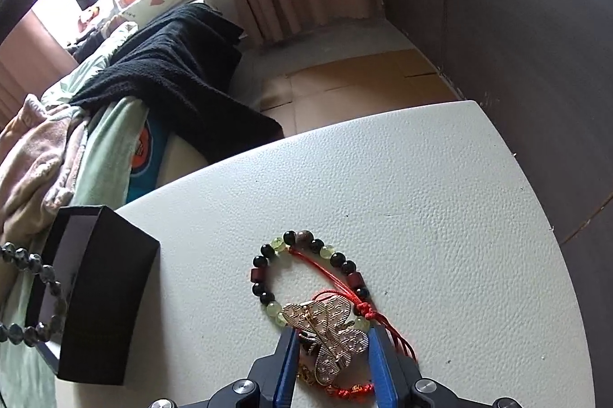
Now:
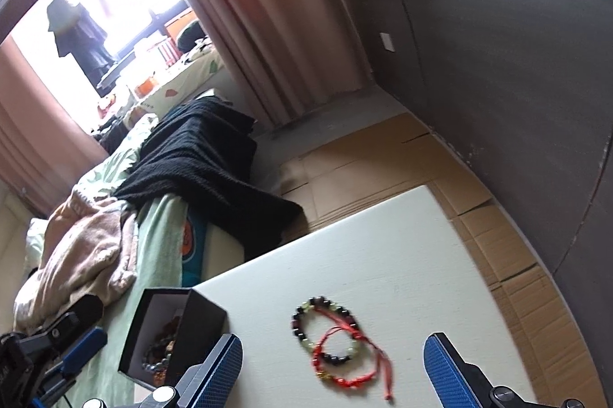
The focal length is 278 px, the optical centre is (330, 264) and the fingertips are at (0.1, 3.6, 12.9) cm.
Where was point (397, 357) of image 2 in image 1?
[431, 356]
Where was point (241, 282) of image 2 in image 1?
[185, 198]
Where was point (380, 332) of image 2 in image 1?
[405, 308]
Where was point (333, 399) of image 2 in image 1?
out of view
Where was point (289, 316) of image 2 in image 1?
[249, 258]
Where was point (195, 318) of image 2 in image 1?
[106, 251]
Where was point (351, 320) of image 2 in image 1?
[356, 281]
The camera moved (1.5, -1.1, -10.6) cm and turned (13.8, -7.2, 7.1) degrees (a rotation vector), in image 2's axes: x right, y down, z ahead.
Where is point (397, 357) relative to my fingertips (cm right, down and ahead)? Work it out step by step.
In image 1: (431, 356)
Lens distortion: small
Without the rotation = (431, 356) rotated by (-13.8, 7.2, -7.1) degrees = (505, 428)
Disparity in x = 505 − 397 = 108 px
Pixels from centre = 505 − 330 = 175 px
Depth = (focal length × move right − pixels from centre × move ahead) / disparity = (278 × 1.5 − 175 × (-10.6)) / 108 = (417 − (-1855)) / 108 = 2272 / 108 = 21.0 cm
Right of the camera ≈ 5.4 cm
Down from the camera ≈ 7.5 cm
Offset = (right, down, depth) − fingertips = (5.4, 7.5, 21.0) − (0.1, 3.6, 12.9) = (5.3, 3.9, 8.1) cm
Between the fingers? no
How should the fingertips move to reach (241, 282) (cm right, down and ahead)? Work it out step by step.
In image 1: (185, 198)
Lens distortion: too large to triangulate
Depth by eye ≈ 31.5 cm
Right of the camera ≈ -10.6 cm
Down from the camera ≈ 2.1 cm
Offset = (right, down, depth) − fingertips = (-10.6, 2.1, 31.5) − (0.1, 3.6, 12.9) = (-10.7, -1.5, 18.6) cm
Between the fingers? no
